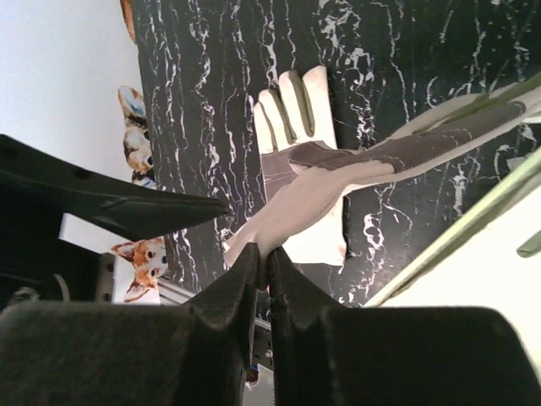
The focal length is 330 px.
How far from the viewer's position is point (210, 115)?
0.578 meters

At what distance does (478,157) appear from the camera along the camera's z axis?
1.013 ft

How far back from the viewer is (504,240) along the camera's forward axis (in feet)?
0.892

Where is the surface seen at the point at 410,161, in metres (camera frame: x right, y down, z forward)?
(0.068, -0.022, 0.161)

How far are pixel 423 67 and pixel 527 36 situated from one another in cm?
8.3

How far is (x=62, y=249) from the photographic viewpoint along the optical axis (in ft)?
0.602

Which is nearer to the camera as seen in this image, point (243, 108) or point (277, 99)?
point (277, 99)

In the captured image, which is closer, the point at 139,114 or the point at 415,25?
the point at 415,25

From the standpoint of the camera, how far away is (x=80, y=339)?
31 mm

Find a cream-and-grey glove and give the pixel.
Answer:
(363,165)

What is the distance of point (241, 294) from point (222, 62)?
0.519 metres

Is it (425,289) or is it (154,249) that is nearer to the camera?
(425,289)

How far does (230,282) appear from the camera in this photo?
0.097m

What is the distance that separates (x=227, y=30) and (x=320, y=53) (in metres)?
0.188

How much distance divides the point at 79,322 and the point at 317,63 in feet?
1.415

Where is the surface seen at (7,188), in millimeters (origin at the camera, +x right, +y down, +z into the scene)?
(-129, -9, 161)

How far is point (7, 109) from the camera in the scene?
0.614m

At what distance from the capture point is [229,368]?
5.4cm
